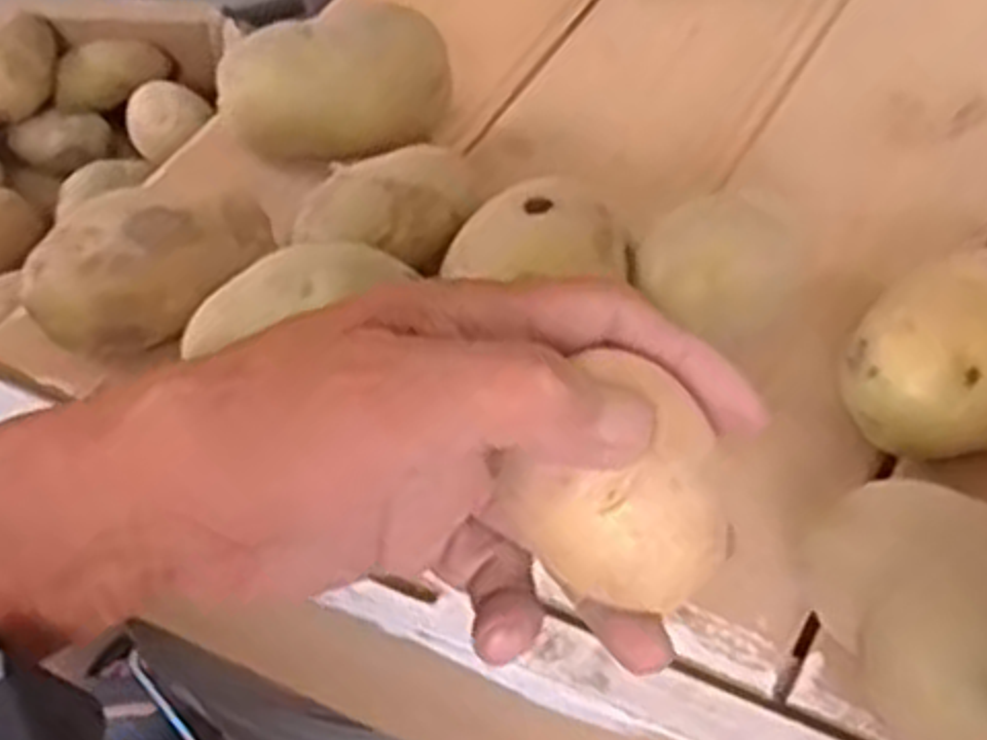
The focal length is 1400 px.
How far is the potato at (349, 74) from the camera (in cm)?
52.5
